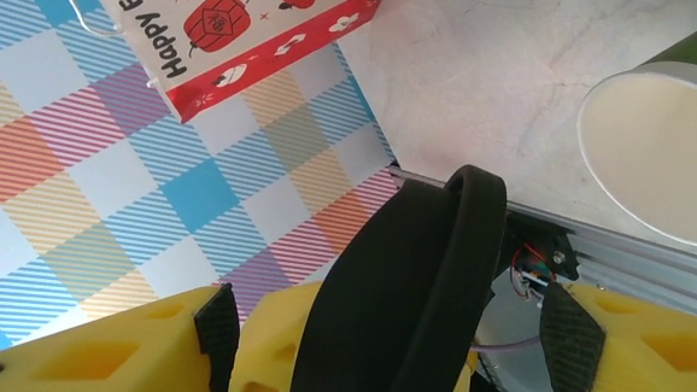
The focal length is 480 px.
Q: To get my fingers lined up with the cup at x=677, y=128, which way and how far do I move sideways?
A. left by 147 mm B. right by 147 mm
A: B. right by 147 mm
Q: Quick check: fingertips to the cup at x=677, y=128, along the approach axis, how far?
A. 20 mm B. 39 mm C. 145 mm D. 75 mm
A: C. 145 mm
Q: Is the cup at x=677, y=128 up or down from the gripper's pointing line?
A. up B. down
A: B. down
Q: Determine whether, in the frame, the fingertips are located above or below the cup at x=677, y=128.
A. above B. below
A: B. below
